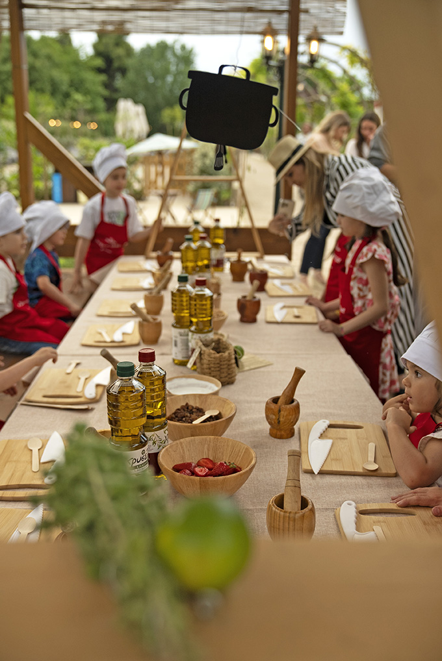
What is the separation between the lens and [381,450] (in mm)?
1372

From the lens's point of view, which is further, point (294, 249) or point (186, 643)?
point (294, 249)

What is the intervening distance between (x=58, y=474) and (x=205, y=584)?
0.14 metres

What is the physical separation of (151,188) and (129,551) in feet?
36.6

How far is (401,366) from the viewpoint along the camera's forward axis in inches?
126

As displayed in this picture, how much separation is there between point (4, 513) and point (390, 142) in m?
0.94

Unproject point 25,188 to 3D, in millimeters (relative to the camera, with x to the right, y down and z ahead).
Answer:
(-1518, -1100, 4547)

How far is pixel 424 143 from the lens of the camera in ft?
1.74

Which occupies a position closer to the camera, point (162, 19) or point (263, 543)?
point (263, 543)

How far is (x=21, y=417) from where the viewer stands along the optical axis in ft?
5.23

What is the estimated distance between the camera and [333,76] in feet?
37.3

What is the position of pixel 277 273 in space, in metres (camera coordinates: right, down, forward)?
(0.33, -0.33, 3.40)

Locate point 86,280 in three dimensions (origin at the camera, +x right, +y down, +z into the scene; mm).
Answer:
(-963, -360, 4191)

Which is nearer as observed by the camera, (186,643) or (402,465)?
(186,643)

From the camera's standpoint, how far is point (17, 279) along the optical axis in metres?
2.83

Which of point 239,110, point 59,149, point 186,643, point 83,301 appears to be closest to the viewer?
point 186,643

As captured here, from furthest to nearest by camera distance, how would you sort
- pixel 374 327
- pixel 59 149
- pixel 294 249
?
pixel 294 249 → pixel 59 149 → pixel 374 327

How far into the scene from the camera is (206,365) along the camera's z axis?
5.70 ft

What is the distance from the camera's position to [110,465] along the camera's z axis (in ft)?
1.48

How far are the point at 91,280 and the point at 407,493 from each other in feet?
9.69

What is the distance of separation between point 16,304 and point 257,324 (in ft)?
3.95

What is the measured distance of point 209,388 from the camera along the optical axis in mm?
1634

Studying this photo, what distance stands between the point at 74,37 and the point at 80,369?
22.0 metres
